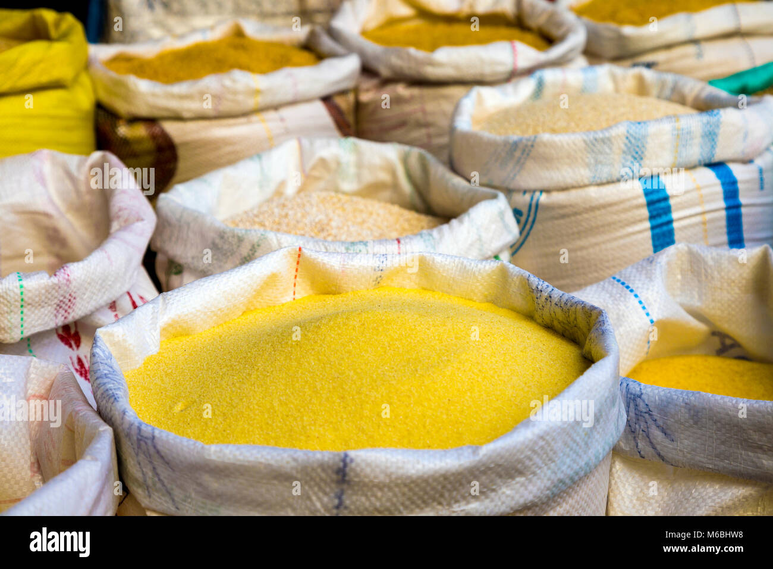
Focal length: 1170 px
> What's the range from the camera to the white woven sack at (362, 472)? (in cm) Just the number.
99.5
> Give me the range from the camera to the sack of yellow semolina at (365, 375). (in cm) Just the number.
113.7
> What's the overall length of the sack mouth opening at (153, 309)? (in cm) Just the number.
51.5
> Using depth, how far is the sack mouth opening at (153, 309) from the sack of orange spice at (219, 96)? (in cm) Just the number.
80.1
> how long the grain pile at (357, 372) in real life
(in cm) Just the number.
45.0
